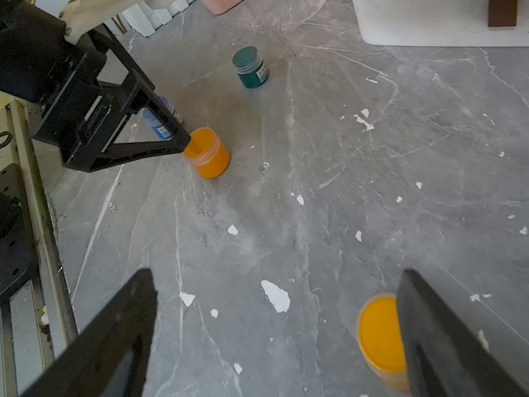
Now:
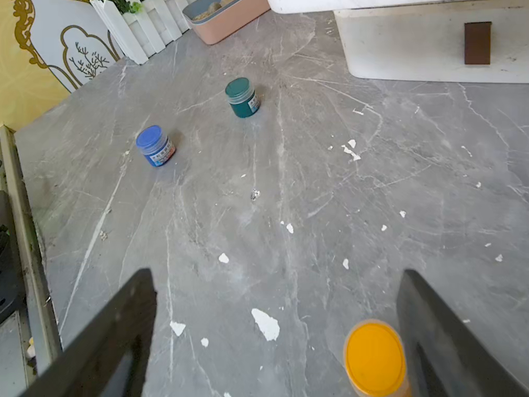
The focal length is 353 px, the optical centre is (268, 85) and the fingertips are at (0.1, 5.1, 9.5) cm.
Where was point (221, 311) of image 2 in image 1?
[230, 283]
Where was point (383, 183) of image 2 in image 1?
[398, 153]
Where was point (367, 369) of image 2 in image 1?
[380, 345]
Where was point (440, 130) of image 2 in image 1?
[460, 97]
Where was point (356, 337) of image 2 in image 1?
[369, 311]
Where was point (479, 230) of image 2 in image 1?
[501, 201]
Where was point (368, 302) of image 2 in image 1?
[382, 276]
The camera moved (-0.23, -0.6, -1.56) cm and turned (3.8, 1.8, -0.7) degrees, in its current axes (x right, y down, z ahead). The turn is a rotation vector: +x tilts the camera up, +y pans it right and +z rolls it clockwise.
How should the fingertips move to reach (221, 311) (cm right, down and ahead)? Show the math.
Same point in image 1: (230, 283)
Lens distortion: small
Without the rotation = (230, 283) rotated by (-3.8, -1.8, 0.7) degrees = (214, 315)
Parallax in x = 214 − 221 = -7 px, too small to triangulate
Estimated depth ≈ 25.6 cm
Right of the camera ≈ -3.4 cm
Down from the camera ≈ 15.3 cm
From the fingertips = (right, down, depth) − fingertips = (-3.4, 15.3, 25.6) − (0.1, 5.1, 9.5) = (-3.5, 10.2, 16.1) cm
Is that point where the fingertips would close? no
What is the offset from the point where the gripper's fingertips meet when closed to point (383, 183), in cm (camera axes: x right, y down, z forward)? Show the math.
Same point in image 1: (398, 153)
Lens distortion: small
Without the rotation = (398, 153) rotated by (-3.8, -1.8, 0.7) degrees = (386, 178)
Parallax in y = 178 − 183 = -5 px, too small to triangulate
Estimated depth ≈ 29.4 cm
Right of the camera ≈ 9.6 cm
Down from the camera ≈ 7.6 cm
From the fingertips = (right, down, depth) − fingertips = (9.6, 7.6, 29.4) − (0.1, 5.1, 9.5) = (9.5, 2.5, 19.9) cm
Is that point where the fingertips would close? no
